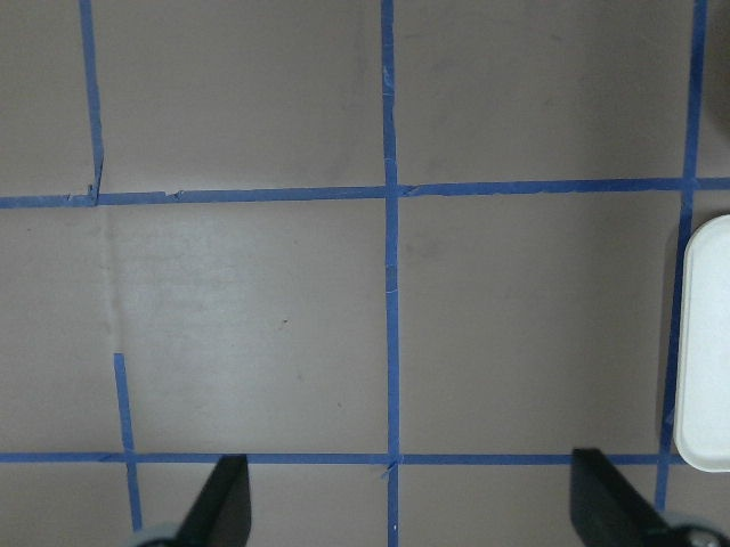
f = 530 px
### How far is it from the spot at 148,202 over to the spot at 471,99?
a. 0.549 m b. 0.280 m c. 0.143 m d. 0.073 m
b

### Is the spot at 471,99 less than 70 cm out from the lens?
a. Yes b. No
a

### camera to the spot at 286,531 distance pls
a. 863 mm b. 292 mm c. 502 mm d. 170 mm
c

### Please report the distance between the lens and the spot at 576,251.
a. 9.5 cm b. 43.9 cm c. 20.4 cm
b

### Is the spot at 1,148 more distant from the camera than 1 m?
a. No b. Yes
a

